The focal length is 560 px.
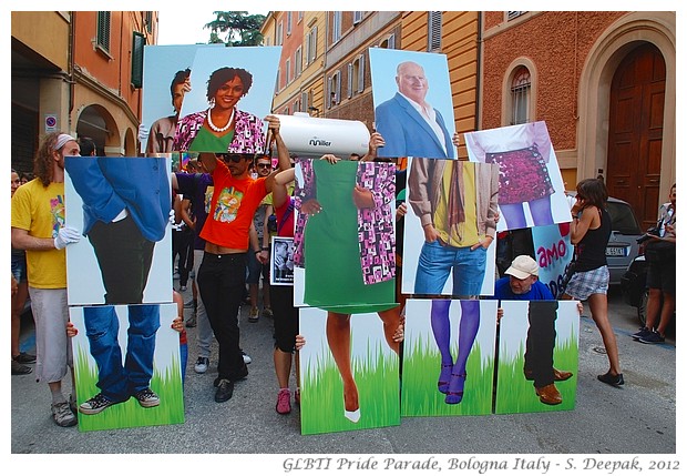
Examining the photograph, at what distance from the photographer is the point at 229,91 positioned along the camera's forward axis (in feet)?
13.0

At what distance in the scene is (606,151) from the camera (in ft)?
38.7

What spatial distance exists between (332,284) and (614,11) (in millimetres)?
10300

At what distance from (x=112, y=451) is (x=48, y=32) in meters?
9.52

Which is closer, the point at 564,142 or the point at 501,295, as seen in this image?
the point at 501,295

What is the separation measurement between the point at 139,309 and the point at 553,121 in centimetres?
1124

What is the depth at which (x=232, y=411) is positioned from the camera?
400 centimetres

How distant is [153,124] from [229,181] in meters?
0.67

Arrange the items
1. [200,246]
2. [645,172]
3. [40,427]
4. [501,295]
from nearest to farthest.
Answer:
[40,427]
[501,295]
[200,246]
[645,172]

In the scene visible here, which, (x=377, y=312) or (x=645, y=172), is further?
(x=645, y=172)

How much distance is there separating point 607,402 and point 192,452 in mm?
3163

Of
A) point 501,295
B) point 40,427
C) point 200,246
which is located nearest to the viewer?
point 40,427

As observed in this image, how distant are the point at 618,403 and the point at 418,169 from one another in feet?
8.12

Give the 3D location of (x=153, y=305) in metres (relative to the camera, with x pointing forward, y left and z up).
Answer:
(3.64, 1.24, -0.44)

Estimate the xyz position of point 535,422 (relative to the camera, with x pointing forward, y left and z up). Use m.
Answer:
(3.89, -1.34, -1.29)

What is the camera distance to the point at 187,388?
4.46 meters

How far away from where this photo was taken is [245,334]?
6.30m

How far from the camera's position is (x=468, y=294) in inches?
157

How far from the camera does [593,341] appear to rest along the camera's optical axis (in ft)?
20.6

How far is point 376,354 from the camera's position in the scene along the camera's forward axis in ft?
12.1

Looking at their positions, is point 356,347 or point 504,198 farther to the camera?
point 504,198

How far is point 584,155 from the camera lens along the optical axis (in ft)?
38.7

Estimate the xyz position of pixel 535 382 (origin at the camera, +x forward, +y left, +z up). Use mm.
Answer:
(4047, -1399, -1048)
